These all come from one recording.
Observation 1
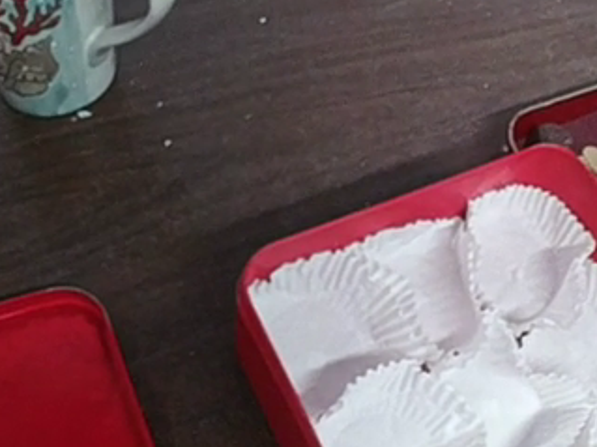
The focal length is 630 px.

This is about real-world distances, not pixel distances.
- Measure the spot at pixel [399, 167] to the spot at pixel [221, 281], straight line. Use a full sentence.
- The real-world distance between the spot at pixel [399, 167] and the spot at pixel [221, 281] is approximately 4.9 in.
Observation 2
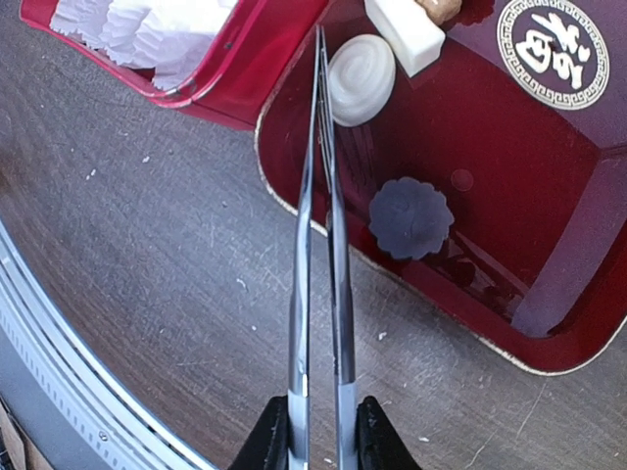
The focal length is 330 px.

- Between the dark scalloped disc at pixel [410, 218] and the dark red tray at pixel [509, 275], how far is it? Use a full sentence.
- The dark scalloped disc at pixel [410, 218] lies at a distance from the dark red tray at pixel [509, 275] of about 2.1 in.
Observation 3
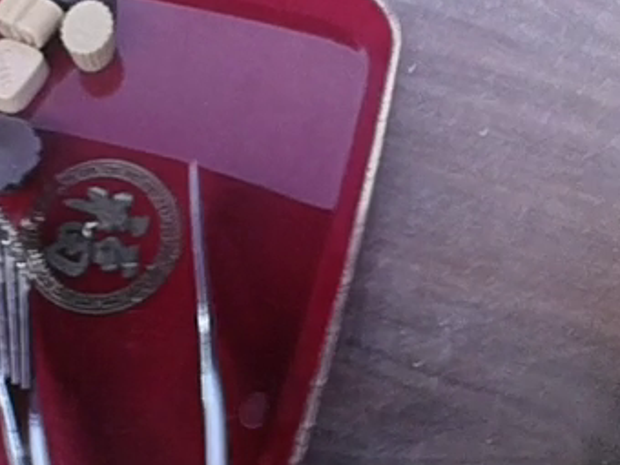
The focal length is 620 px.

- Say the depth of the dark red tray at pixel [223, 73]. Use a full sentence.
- From the lens, the dark red tray at pixel [223, 73] is about 8.9 in away.
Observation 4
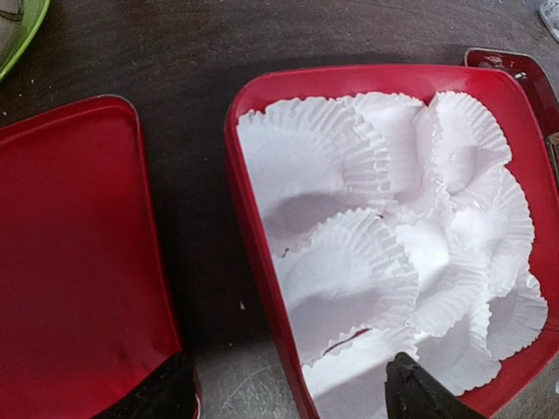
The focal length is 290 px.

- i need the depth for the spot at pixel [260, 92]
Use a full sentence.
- The camera is separated from the spot at pixel [260, 92] by 4.5 in.
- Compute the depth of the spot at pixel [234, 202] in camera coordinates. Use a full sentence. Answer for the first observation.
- The spot at pixel [234, 202] is at a depth of 12.8 in.
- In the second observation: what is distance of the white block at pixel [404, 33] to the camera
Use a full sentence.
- The estimated depth of the white block at pixel [404, 33] from the camera is 3.9 in.
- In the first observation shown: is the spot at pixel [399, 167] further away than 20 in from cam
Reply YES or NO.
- NO
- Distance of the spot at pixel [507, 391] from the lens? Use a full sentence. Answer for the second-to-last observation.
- The z-distance from the camera to the spot at pixel [507, 391] is 7.9 in.
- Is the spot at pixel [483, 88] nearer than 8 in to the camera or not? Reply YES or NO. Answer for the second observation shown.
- YES
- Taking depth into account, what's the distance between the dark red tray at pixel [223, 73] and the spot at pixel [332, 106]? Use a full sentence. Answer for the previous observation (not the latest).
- A string stretched from the dark red tray at pixel [223, 73] to the spot at pixel [332, 106] would measure 1.7 in.
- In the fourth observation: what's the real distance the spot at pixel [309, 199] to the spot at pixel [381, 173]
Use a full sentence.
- distance from the spot at pixel [309, 199] to the spot at pixel [381, 173] is roughly 1.5 in
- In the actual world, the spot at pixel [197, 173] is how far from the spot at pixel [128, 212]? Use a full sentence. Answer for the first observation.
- Measured in 3D, the distance from the spot at pixel [197, 173] to the spot at pixel [128, 212] is 1.7 in.
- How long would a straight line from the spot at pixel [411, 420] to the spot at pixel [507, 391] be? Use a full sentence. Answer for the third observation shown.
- The spot at pixel [411, 420] and the spot at pixel [507, 391] are 1.4 in apart.
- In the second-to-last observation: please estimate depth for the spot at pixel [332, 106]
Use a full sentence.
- By my estimate, the spot at pixel [332, 106] is 8.9 in from the camera.
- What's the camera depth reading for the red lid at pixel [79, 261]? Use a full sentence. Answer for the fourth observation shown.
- Along the camera's viewing axis, the red lid at pixel [79, 261] is 5.0 in out.
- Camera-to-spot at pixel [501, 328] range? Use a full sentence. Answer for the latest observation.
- The camera depth at the spot at pixel [501, 328] is 6.4 in.
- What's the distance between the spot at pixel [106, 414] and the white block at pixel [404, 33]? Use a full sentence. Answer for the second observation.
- Measured point to point, the spot at pixel [106, 414] and the white block at pixel [404, 33] are 12.5 in apart.
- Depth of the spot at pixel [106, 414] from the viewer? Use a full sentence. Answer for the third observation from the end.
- Along the camera's viewing axis, the spot at pixel [106, 414] is 8.1 in out.
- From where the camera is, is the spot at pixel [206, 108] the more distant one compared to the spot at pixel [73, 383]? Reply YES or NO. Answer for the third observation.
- YES
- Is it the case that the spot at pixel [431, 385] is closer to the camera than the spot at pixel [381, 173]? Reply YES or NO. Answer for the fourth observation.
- YES
